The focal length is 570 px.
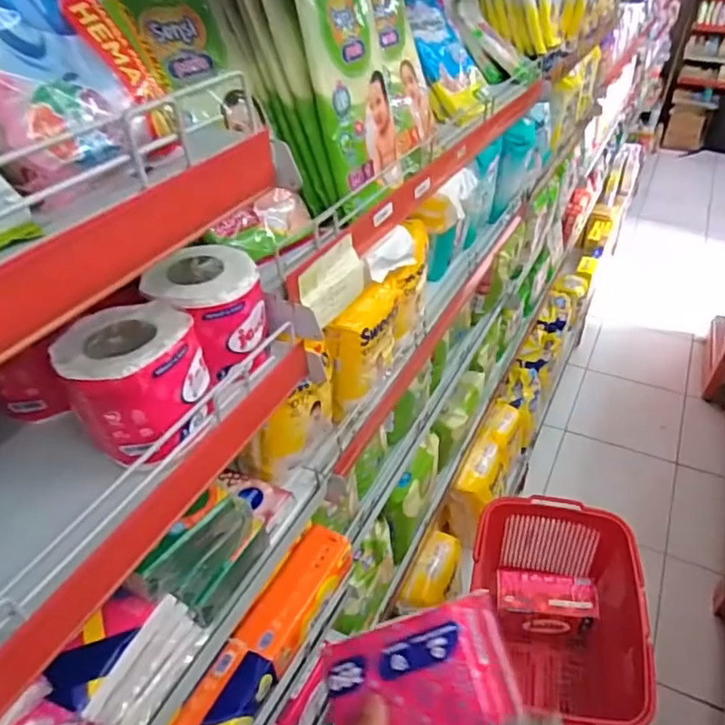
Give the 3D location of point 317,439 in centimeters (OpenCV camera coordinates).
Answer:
(-5.3, 9.4, 69.9)

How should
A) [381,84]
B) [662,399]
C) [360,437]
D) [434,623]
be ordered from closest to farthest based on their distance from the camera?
[434,623]
[381,84]
[360,437]
[662,399]

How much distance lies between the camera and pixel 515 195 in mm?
1168

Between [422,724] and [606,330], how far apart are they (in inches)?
94.83

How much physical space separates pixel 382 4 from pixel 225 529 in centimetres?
60.3

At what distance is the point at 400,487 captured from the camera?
3.570ft

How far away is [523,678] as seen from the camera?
100.8 cm

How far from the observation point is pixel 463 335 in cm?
123.0

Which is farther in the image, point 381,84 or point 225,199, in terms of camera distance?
point 381,84

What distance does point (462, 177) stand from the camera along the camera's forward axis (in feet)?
2.808

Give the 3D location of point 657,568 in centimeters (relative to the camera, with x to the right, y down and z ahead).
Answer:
(86.5, 60.6, 156.9)

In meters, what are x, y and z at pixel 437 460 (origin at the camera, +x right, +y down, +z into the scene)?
(0.168, 0.218, 1.243)

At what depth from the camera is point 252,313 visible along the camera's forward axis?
0.519 metres

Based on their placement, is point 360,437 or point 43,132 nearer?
point 43,132

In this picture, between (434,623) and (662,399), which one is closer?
(434,623)

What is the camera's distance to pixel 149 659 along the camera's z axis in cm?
49.5

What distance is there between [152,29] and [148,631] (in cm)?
50.9

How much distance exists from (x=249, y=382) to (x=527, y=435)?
1360 millimetres

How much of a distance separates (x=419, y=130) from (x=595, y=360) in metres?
1.857

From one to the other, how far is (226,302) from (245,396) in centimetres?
8.1

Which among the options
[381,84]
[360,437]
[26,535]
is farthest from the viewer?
[360,437]

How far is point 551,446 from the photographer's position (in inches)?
77.26

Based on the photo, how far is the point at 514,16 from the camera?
3.697 feet
